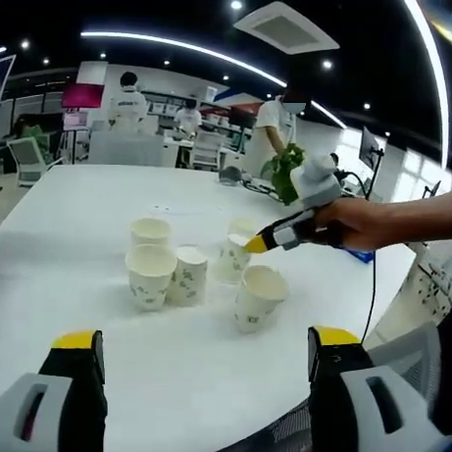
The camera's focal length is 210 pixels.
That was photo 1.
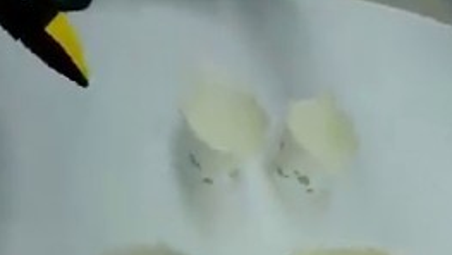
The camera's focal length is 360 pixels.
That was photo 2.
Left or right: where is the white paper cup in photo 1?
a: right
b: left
b
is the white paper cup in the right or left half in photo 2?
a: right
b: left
a
